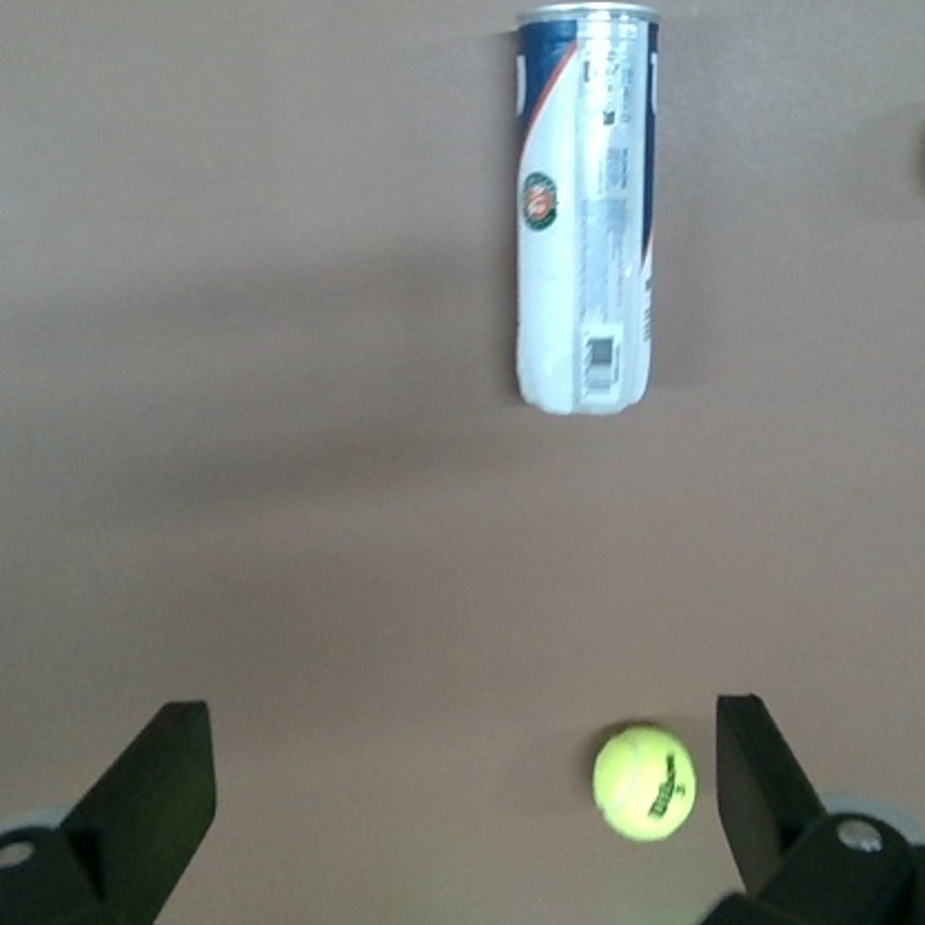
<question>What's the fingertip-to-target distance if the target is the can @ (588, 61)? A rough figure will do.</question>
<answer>344 millimetres</answer>
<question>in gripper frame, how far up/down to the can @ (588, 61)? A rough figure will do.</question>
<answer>up: 194 millimetres</answer>
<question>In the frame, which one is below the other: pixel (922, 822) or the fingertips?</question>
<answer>pixel (922, 822)</answer>
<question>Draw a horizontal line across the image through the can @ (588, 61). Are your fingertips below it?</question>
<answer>yes</answer>
